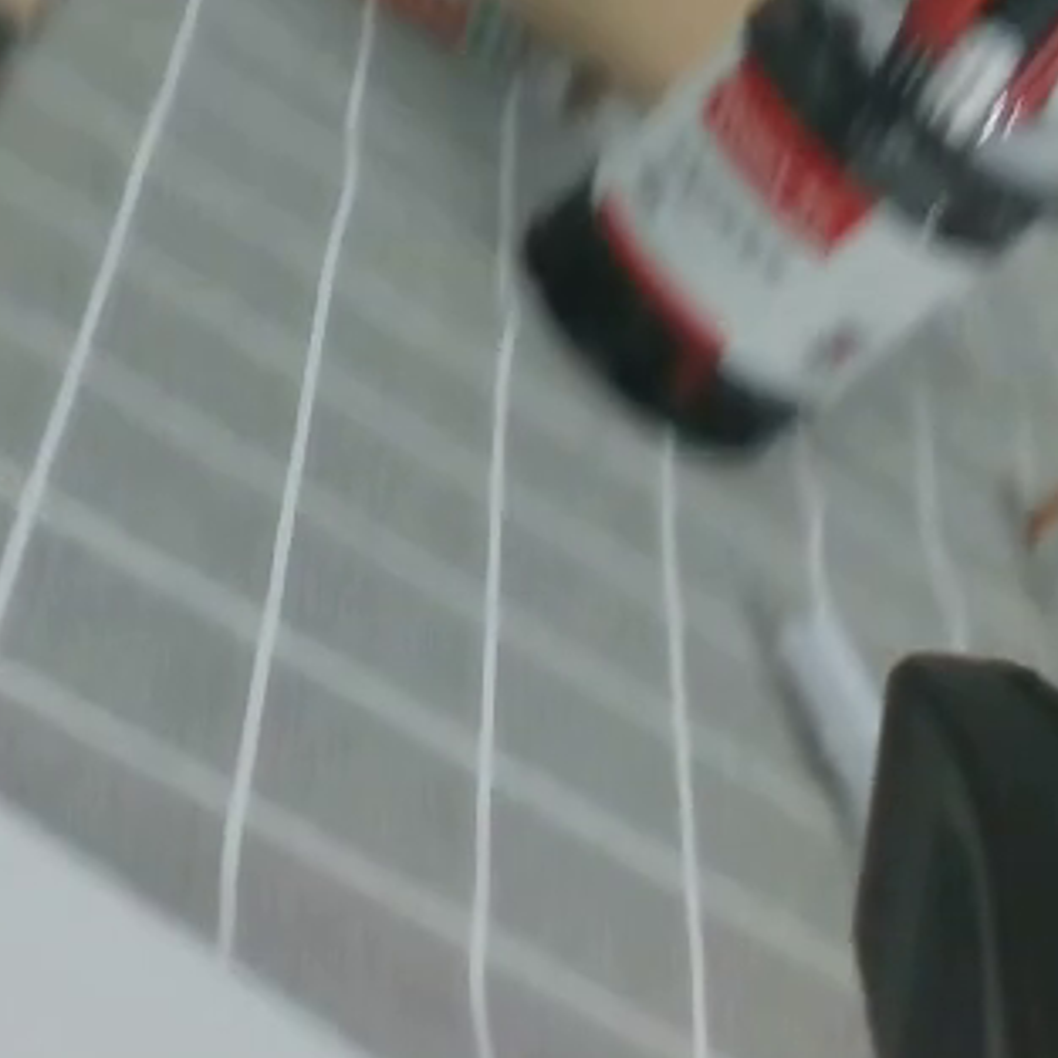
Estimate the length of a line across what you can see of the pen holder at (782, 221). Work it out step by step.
Real size ≈ 9.5 cm
Edges: (631, 401), (915, 102)
Size in pixels = √((915 - 631)² + (401 - 102)²) = 412 px
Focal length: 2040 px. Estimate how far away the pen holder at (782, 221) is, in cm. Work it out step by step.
Distance from the camera = focal length × real size / size in pixels = 2040 × 9.5 / 412 = 47.0 cm
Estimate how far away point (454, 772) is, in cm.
36.4
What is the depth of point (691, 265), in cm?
47.4
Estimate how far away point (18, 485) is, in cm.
34.5
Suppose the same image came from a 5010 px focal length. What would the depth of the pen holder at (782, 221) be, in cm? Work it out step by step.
Distance from the camera = focal length × real size / size in pixels = 5010 × 9.5 / 412 = 115.5 cm
